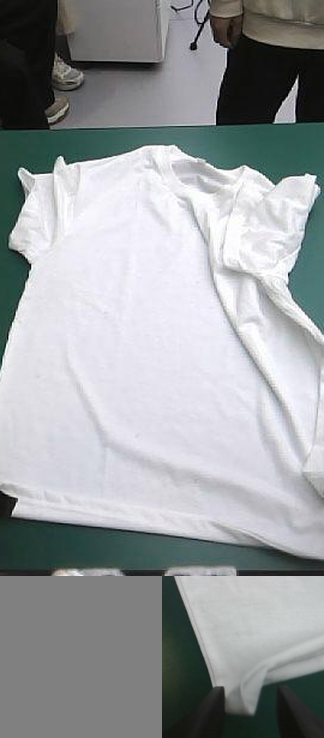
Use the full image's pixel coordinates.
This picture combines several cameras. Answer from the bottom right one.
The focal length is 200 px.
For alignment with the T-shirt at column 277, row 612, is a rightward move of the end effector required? yes
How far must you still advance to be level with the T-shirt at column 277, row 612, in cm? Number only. 5.8
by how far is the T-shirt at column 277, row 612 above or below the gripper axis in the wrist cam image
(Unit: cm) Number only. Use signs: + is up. 4.1
